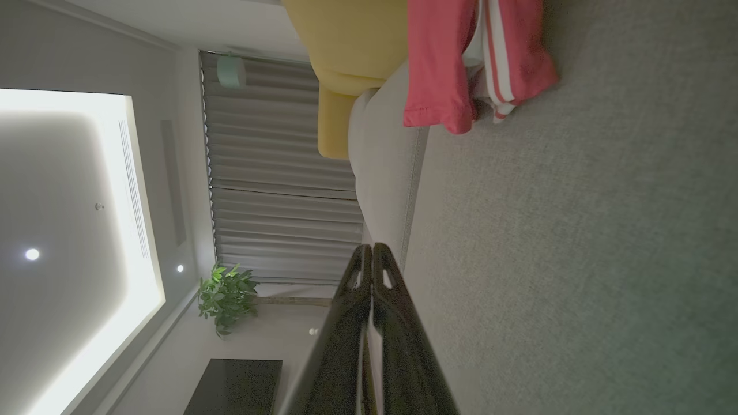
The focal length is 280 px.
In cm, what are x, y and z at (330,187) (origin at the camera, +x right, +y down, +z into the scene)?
(-52.1, -56.3, 375.4)

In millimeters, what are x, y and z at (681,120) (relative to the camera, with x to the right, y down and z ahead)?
(109, -38, 93)

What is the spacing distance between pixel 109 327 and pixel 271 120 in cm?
261.2

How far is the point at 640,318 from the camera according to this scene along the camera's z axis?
103 mm

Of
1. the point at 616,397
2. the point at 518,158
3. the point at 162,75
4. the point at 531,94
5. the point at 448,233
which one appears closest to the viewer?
the point at 616,397

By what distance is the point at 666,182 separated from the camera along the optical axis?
0.097m

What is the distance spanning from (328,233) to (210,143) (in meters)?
1.840

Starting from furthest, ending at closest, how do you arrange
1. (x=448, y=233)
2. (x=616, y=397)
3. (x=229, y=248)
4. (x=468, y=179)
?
(x=229, y=248) > (x=448, y=233) > (x=468, y=179) > (x=616, y=397)

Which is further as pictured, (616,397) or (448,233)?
(448,233)

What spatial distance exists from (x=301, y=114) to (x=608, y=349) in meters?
3.701

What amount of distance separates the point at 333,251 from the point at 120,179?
8.131ft

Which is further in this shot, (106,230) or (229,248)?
(229,248)

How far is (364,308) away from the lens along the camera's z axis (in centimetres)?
7.6

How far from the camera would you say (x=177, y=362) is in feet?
9.056

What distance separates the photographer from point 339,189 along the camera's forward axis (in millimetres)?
3776

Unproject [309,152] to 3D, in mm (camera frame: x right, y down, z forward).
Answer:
(-756, -977, 3568)

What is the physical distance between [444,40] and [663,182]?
147 mm

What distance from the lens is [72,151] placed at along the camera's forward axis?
1.877m

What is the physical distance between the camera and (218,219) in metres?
3.797

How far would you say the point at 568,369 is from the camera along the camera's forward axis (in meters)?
0.131

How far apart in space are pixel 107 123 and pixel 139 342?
2.059 metres

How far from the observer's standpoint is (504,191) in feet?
0.609

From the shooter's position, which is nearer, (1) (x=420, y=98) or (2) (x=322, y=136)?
(1) (x=420, y=98)
